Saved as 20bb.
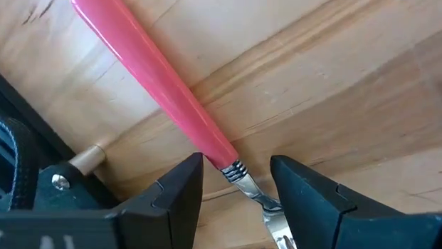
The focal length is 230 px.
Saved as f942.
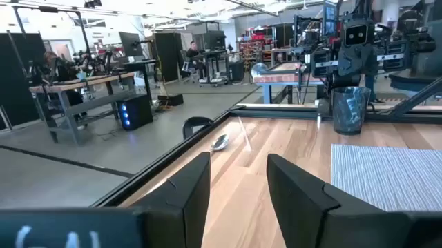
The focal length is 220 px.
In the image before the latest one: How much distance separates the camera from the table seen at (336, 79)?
About 9 centimeters from the camera.
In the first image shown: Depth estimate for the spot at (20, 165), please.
Roughly 10 centimeters from the viewpoint.
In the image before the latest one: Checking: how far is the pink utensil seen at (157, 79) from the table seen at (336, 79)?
Around 7 centimeters.
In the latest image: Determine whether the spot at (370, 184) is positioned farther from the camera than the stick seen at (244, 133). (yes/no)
No
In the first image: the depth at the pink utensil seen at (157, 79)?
9 centimeters.
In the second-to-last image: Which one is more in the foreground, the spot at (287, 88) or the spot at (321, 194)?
The spot at (321, 194), I think.
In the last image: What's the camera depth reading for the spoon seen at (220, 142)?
Maybe 61 centimeters.
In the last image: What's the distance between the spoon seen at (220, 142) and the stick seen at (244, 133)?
About 9 centimeters.
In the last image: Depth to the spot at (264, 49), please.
Roughly 545 centimeters.
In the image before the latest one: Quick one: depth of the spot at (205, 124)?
I'd say 10 centimeters.
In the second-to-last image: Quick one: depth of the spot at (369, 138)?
About 10 centimeters.
